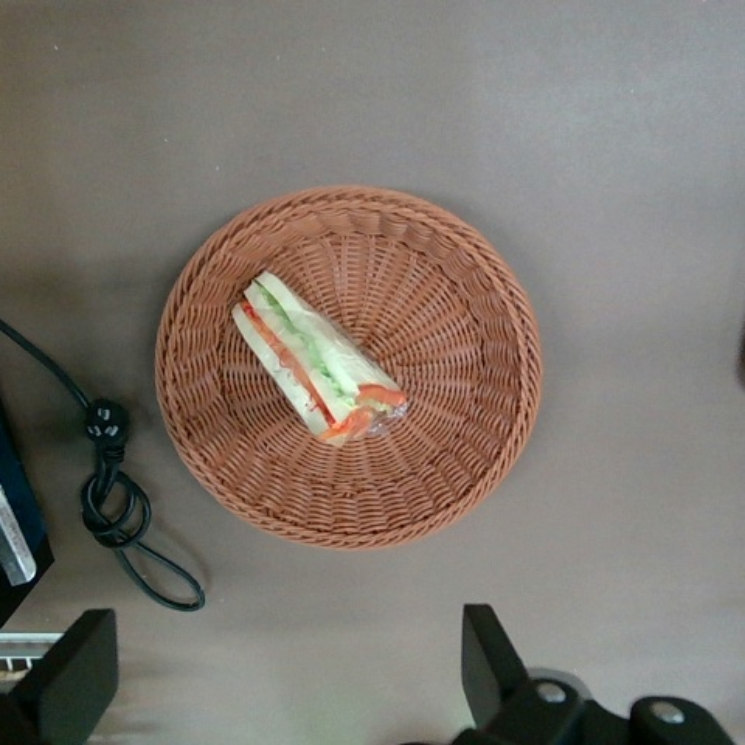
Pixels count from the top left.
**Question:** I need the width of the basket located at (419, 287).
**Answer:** roughly 28.9cm

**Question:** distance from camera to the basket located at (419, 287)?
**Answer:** Close to 47.5cm.

